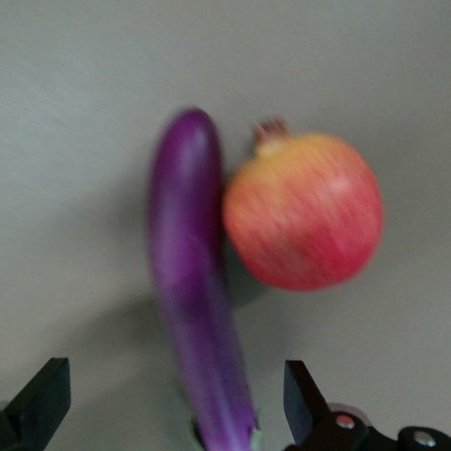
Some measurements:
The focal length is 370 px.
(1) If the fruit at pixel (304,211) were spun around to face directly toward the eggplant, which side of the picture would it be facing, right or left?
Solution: Left
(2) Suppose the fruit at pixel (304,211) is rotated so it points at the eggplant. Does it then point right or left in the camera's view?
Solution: Left
